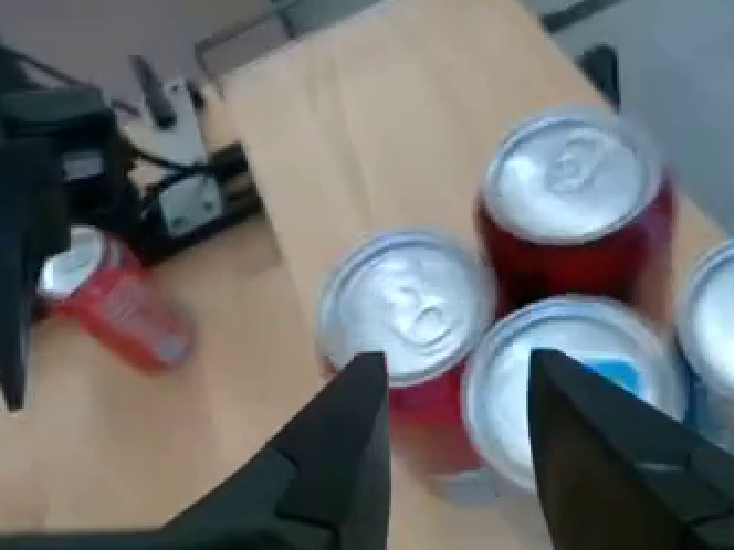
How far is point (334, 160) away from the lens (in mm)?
424

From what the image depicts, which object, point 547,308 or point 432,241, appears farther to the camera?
point 432,241

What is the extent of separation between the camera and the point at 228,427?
0.523 meters

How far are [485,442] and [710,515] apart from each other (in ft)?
0.369

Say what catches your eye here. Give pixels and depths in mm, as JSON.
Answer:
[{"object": "shelf", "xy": [348, 109], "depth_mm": 443}, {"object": "can tops", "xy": [401, 310], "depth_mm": 211}]

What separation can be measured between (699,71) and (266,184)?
4.649ft

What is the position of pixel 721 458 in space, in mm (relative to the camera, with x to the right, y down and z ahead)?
(37, 19, 73)

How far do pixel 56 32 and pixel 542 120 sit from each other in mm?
1823

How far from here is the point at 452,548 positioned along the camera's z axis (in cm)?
43.3

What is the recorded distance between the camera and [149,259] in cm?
62.5

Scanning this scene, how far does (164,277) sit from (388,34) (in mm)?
288

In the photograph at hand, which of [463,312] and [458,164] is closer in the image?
[463,312]

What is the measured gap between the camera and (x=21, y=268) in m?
0.214

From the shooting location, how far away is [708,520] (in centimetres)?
6.0

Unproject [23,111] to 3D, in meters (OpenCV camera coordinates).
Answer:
(-0.107, -0.051, 0.224)

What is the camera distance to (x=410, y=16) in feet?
1.540

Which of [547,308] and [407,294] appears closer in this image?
[547,308]

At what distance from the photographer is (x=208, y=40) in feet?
5.664
